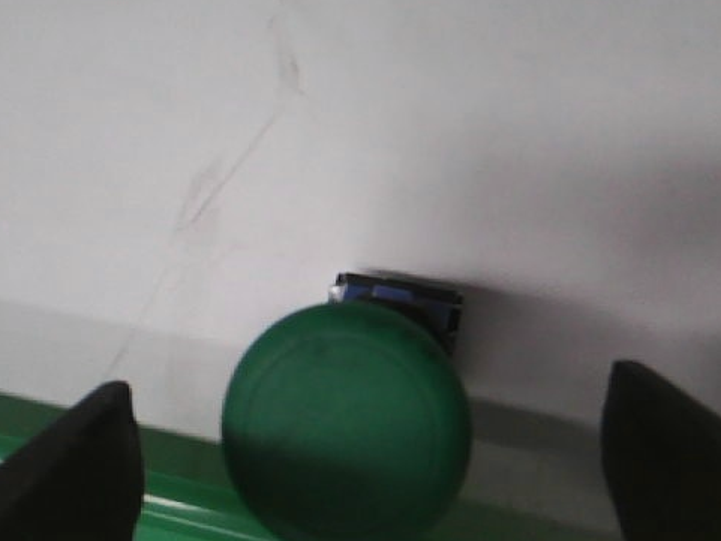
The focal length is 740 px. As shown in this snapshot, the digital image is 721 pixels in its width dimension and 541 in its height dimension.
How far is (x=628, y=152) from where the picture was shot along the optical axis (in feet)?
0.593

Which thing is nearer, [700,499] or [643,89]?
[700,499]

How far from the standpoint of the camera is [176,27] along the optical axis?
0.641ft

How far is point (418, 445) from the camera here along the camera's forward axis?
0.114m

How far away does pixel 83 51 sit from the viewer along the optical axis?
19.9cm

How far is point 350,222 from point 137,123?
64mm

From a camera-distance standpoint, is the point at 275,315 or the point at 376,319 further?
the point at 275,315

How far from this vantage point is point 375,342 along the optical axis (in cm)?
11.4

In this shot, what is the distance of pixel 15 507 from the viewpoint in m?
0.081

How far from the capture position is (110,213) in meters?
0.199

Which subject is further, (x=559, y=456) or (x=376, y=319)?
(x=559, y=456)

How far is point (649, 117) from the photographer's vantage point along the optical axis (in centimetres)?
18.0

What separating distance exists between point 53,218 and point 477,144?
11.6cm

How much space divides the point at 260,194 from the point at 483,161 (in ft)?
0.193

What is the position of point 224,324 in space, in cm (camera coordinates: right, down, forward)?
(-3.6, 1.4, 19.5)

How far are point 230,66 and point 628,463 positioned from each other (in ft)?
0.454

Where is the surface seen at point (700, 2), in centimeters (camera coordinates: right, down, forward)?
(8.3, -6.5, 17.7)

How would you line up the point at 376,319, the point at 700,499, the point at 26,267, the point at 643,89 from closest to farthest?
the point at 700,499 → the point at 376,319 → the point at 643,89 → the point at 26,267

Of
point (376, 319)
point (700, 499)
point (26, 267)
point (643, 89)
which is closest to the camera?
point (700, 499)

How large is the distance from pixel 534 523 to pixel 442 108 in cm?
10.5

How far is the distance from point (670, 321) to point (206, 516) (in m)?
0.118

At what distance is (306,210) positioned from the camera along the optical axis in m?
0.192

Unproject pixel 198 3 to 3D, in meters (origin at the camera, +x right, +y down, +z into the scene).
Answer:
(-0.043, -0.071, 0.194)
